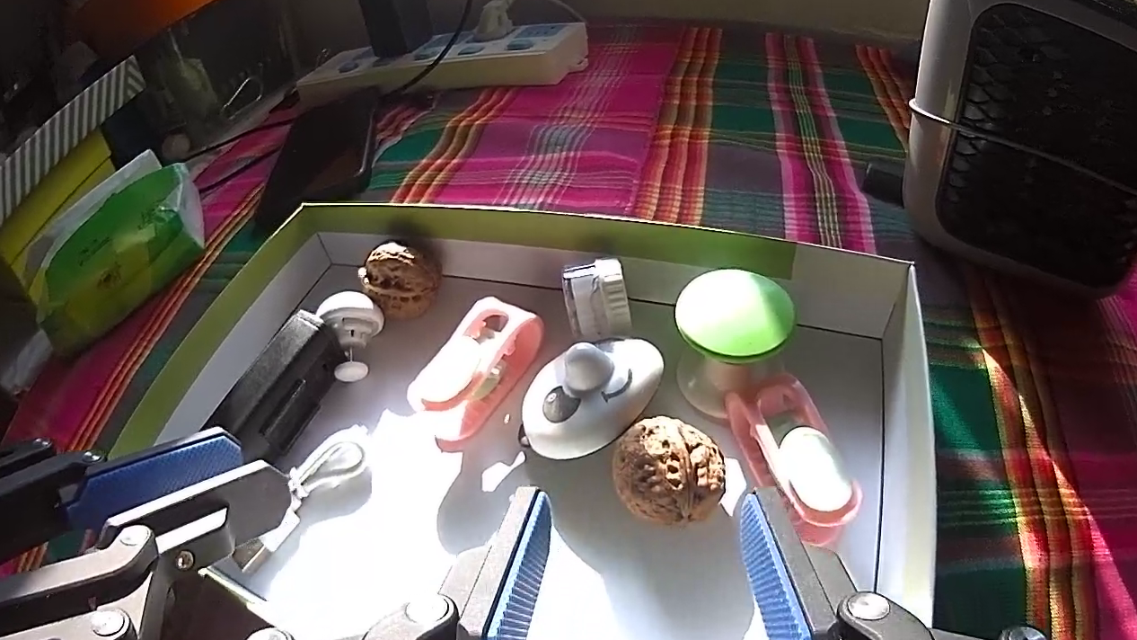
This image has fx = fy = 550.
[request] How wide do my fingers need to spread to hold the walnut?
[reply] 2.8 centimeters.
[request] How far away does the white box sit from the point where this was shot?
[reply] 14.3 centimeters.
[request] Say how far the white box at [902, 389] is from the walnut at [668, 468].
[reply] 7.1 centimeters.
